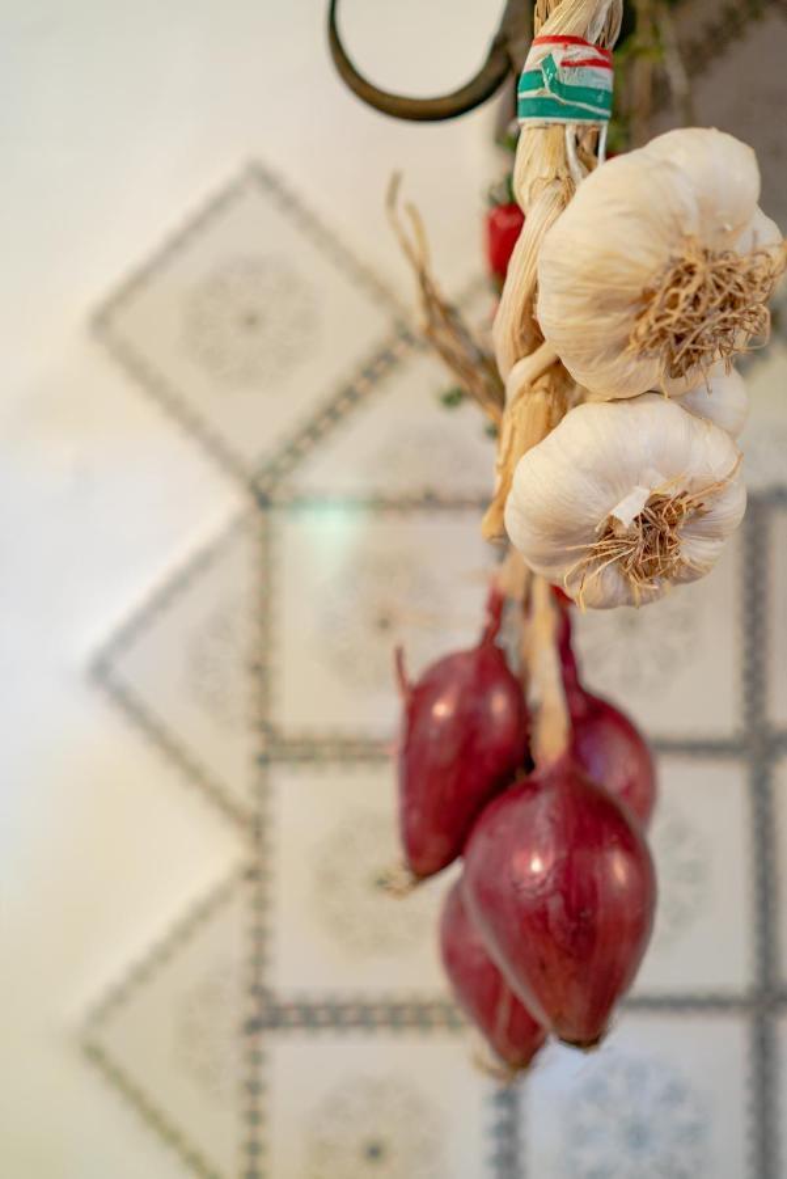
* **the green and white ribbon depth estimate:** 16.6 in
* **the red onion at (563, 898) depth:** 18.7 in
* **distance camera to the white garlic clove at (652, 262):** 15.3 in
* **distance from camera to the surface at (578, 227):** 15.4 in
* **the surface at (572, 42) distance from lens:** 16.6 in
